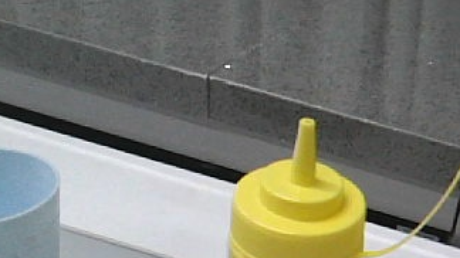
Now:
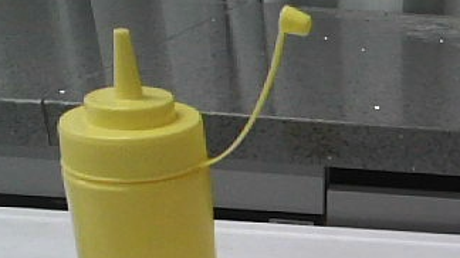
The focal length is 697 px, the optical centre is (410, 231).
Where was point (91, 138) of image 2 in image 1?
[262, 226]
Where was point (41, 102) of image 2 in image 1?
[207, 78]
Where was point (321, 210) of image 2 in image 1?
[449, 227]
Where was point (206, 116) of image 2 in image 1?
[358, 122]
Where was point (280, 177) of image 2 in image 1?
[416, 189]
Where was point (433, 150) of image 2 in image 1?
out of view
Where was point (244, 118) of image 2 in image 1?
[395, 130]
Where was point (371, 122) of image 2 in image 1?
out of view
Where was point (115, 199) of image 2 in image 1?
out of view
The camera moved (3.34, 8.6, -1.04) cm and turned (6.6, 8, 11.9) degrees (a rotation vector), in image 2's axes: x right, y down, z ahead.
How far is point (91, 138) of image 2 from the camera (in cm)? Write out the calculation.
Match in image 1: (262, 226)
Lens distortion: small
With the camera's turn undone = (262, 226) rotated by (-6.6, -8, -11.9) degrees = (166, 350)
Disparity in y = 350 - 138 = 212 px
Pixels from centre = 350 - 231 = 119 px
Depth = (focal length * move down - pixels from centre * move ahead) / disparity = (697 * 8.6 - 119 * (-1.04)) / 212 = (5994.2 - (-123.76)) / 212 = 6117.96 / 212 = 28.9 cm
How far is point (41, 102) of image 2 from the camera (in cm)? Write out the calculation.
Match in image 1: (207, 78)
Lens distortion: too large to triangulate
Estimated depth ≈ 55.8 cm
